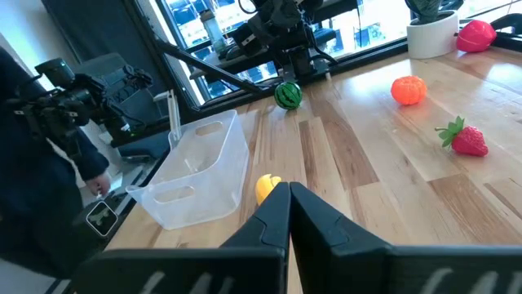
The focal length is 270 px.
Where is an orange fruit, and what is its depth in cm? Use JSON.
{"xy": [409, 86], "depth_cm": 42.8}
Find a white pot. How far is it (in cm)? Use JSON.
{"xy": [432, 39], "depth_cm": 56.0}
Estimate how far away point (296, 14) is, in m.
0.510
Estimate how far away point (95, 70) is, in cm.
166.4
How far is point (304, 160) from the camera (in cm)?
40.9
